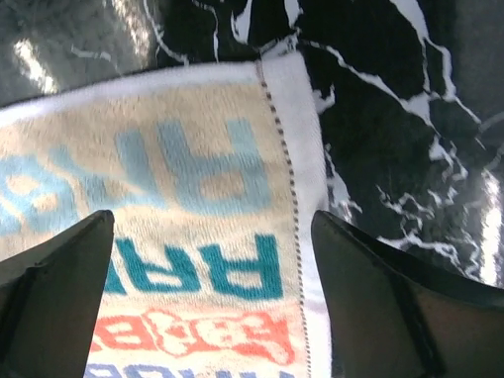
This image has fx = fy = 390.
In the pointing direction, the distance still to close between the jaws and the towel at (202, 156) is 1.7 centimeters.
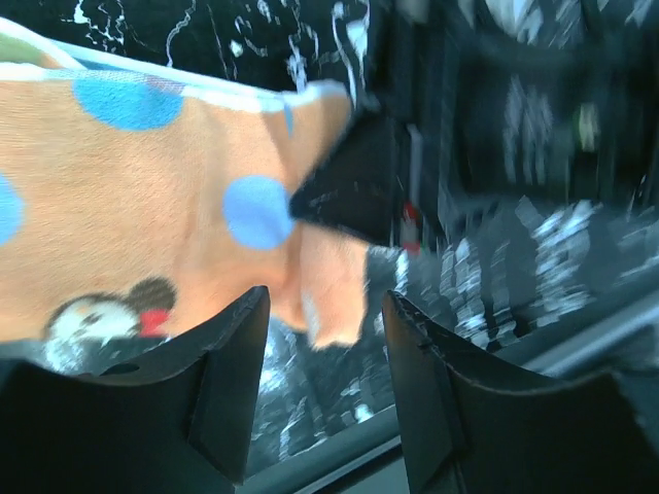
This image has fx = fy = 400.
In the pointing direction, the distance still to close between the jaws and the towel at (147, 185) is 7.5 centimeters.
